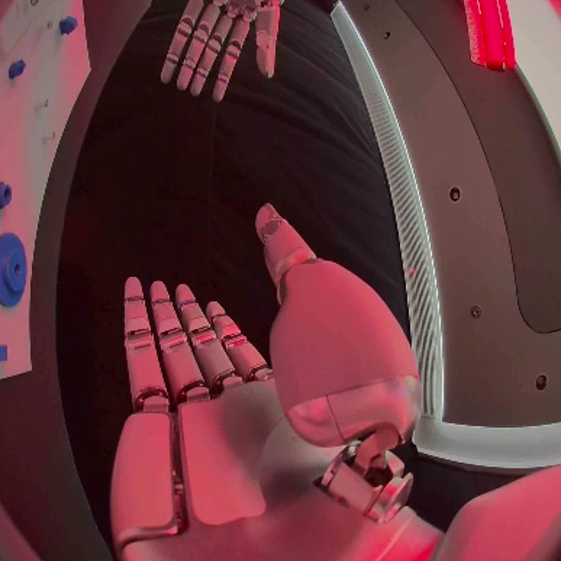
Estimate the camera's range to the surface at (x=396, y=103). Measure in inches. Maybe 45.4 in.
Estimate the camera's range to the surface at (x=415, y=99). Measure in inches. Maybe 40.2 in.
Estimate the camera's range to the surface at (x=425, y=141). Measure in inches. Maybe 40.6 in.
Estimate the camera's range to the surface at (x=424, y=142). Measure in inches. Maybe 41.0 in.
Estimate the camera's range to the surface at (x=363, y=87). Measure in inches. Maybe 53.3 in.
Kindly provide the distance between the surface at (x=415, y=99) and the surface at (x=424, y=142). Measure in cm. Roughly 31.0 cm in a straight line.
